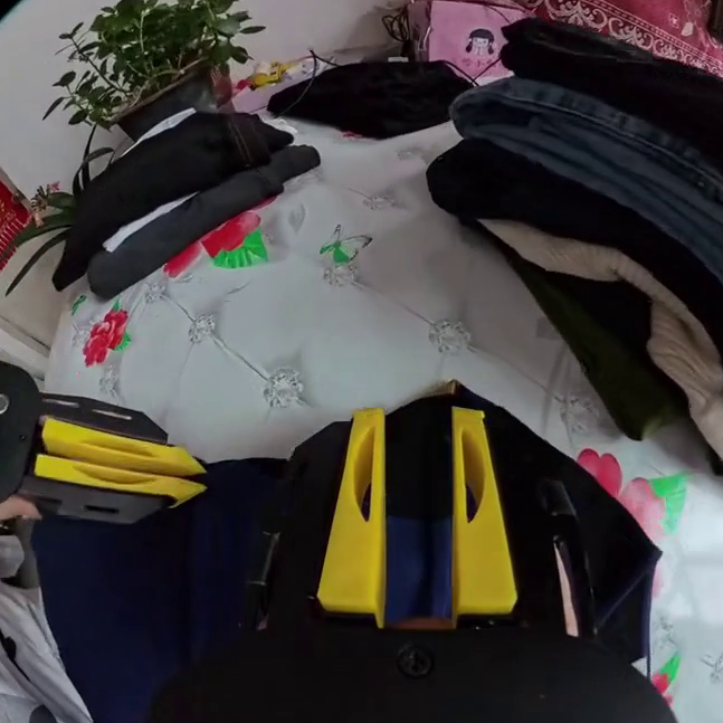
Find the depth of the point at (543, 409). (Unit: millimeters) roughly 211 mm
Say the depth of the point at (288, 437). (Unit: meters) roughly 0.236 m
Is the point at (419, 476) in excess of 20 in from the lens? nope
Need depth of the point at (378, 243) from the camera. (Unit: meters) roughly 0.320 m
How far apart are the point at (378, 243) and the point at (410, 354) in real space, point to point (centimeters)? roughly 13.8 cm
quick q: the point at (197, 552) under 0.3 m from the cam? yep
